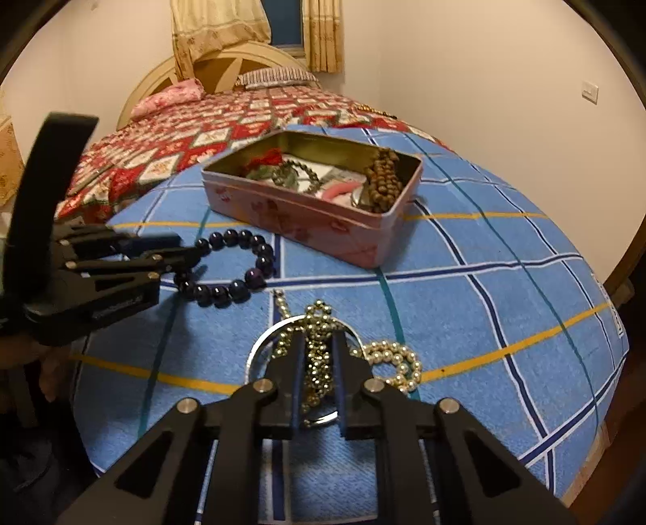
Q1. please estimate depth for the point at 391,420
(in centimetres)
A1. 5.9 centimetres

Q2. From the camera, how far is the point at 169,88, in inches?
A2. 49.8 inches

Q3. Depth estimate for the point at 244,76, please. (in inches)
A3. 53.7 inches

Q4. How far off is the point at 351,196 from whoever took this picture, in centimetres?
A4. 24.8 centimetres

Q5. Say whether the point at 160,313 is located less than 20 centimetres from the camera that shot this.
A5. yes

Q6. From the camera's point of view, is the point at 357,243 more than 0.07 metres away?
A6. yes

